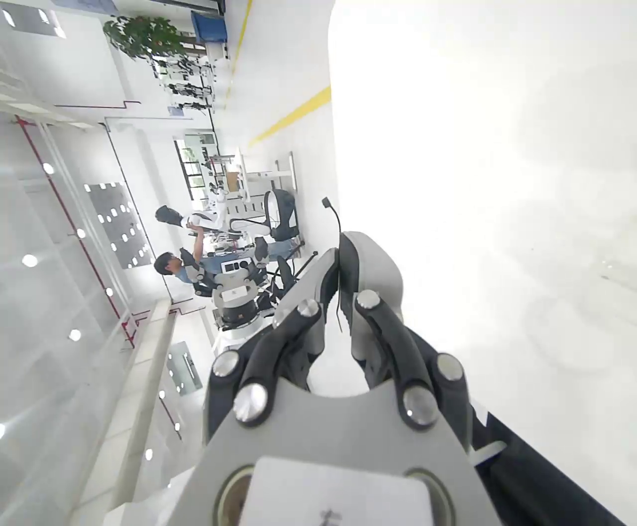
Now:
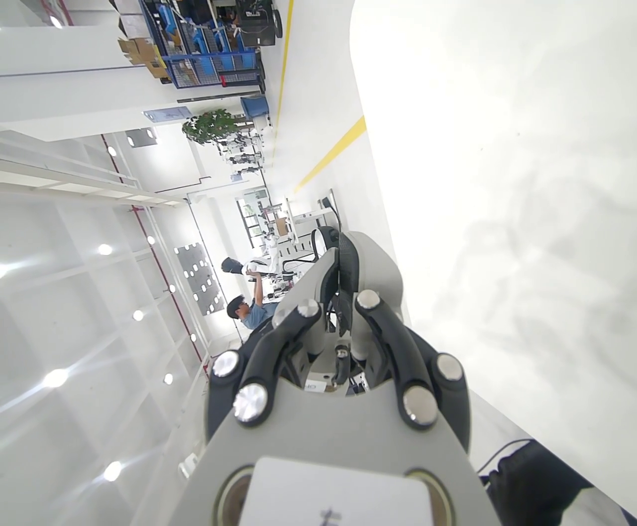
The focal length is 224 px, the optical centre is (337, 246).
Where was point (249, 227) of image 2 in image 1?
[188, 175]
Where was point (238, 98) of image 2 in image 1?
[187, 11]
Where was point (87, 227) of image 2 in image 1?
out of view
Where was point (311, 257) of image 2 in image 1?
[262, 219]
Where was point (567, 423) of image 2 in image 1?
[420, 325]
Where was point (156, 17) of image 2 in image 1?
out of view
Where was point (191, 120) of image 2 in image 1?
[118, 21]
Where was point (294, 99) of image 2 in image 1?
[260, 36]
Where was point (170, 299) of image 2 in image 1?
[77, 246]
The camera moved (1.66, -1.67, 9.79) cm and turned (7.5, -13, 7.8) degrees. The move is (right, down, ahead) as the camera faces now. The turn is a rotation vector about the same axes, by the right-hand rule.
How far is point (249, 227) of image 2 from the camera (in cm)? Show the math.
Match in image 1: (188, 175)
Lens distortion: small
Without the rotation = (188, 175) rotated by (-7.5, 13, -7.8) degrees = (250, 227)
Shift in x = 250 - 249 = 1 px, too small to triangulate
Estimated depth ≈ 604.2 cm
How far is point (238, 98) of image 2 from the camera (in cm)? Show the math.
Match in image 1: (187, 11)
Lens distortion: small
Without the rotation = (187, 11) rotated by (-7.5, 13, -7.8) degrees = (241, 101)
Shift in x = 241 - 238 = 3 px, too small to triangulate
Estimated depth ≈ 448.4 cm
